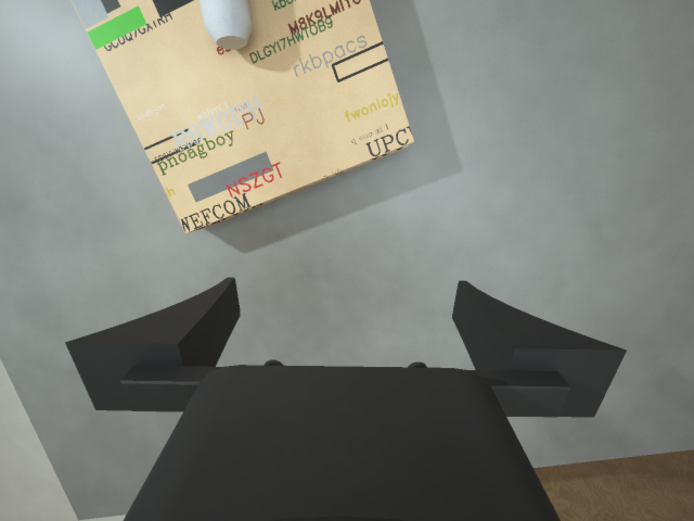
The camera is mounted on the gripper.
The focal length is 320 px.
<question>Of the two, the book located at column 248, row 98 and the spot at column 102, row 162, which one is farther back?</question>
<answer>the spot at column 102, row 162</answer>
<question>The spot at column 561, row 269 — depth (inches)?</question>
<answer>8.5 inches</answer>
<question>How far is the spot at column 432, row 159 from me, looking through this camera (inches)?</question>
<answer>8.0 inches</answer>
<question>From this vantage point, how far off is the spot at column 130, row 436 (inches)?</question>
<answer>10.4 inches</answer>
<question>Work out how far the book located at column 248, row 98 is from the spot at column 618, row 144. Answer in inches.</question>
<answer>8.9 inches</answer>
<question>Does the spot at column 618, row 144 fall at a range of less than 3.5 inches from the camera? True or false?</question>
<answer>false</answer>
